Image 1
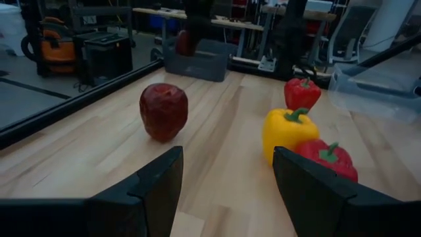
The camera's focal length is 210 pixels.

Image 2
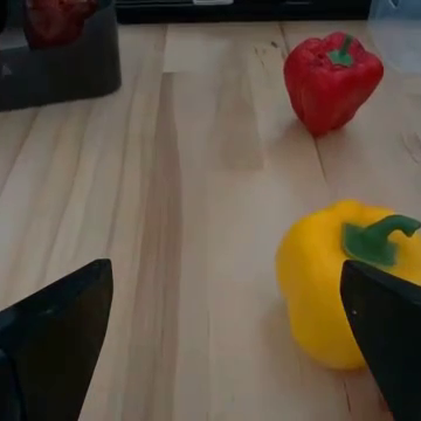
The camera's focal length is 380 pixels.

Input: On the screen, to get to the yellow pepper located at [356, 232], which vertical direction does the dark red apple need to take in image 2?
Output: down
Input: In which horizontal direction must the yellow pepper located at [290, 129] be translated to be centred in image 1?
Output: left
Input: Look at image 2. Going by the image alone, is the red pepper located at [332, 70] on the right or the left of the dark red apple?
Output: right
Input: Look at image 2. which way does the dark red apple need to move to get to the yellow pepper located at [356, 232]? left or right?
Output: right
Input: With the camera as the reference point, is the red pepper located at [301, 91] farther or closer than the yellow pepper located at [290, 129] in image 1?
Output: farther
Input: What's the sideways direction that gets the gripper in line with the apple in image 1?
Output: left
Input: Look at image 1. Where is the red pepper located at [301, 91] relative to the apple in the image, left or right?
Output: right
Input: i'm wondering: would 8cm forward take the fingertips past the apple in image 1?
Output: No
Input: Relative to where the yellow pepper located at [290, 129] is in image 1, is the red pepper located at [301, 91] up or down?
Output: up
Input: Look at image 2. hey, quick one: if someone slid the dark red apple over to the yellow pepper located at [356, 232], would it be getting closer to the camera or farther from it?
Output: closer
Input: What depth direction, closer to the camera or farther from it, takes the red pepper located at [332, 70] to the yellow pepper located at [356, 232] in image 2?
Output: closer
